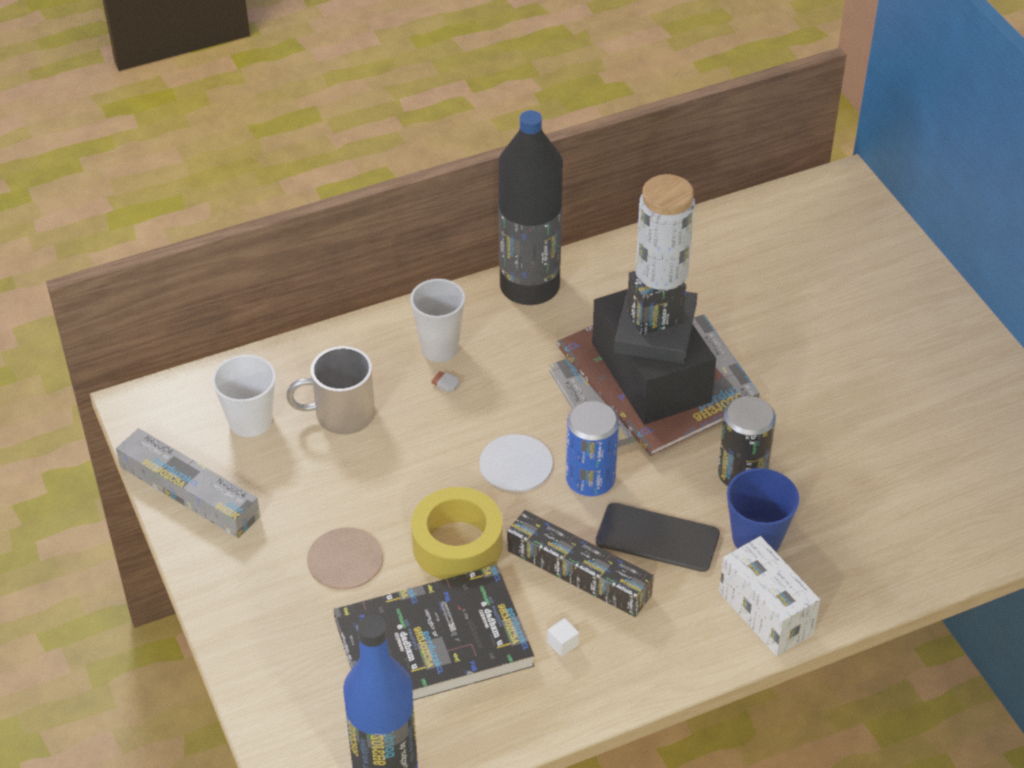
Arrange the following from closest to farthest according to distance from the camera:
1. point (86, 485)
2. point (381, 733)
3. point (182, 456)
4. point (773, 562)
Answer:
point (381, 733), point (773, 562), point (182, 456), point (86, 485)

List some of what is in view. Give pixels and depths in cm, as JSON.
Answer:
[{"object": "phone", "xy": [657, 537], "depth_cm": 250.9}, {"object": "block", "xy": [563, 637], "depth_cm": 238.2}]

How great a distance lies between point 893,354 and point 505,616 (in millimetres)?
712

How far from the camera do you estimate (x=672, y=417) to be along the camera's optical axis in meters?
2.626

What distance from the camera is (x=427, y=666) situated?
2359mm

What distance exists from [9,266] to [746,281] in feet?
5.418

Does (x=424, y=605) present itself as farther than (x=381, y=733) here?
Yes

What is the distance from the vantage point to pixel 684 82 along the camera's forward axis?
4.195 metres

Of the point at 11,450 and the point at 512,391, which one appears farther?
the point at 11,450

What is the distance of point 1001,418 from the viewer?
265.4 centimetres

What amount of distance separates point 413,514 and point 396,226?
0.540 m

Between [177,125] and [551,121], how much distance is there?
2.575 feet

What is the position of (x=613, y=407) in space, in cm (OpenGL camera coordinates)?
(13.7, -3.2, -264.0)

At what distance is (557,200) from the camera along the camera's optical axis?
2.680 m

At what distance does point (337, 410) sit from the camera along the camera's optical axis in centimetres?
260.3

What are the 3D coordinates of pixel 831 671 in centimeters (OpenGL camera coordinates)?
(51.9, -46.7, -318.1)

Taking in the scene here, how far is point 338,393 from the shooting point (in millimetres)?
2578

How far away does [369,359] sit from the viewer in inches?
102.81
